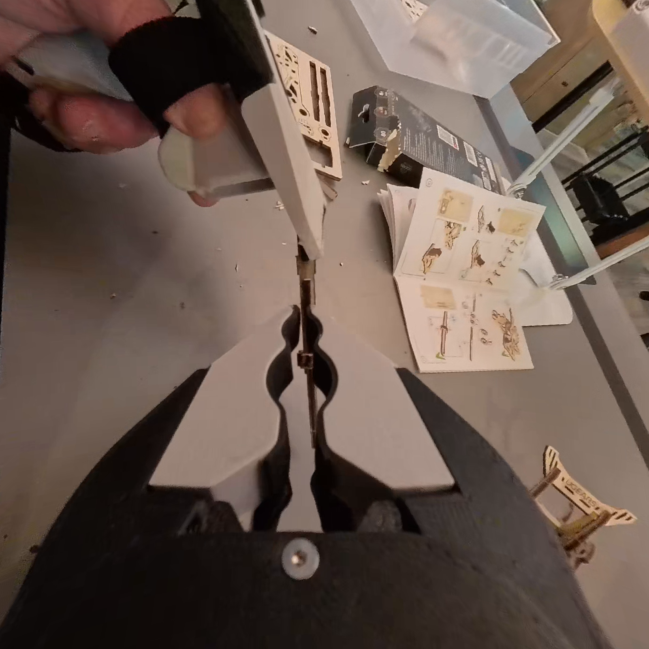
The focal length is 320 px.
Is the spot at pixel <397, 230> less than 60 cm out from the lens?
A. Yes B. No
A. Yes

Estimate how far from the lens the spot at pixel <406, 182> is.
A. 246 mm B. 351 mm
B. 351 mm

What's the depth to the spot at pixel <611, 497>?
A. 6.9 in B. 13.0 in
B. 13.0 in

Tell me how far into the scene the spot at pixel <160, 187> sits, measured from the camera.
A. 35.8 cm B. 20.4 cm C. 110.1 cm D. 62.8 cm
B. 20.4 cm

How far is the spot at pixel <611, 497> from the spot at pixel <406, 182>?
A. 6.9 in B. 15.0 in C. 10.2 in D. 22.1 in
B. 15.0 in

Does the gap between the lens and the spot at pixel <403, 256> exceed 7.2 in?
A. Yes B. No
A. Yes

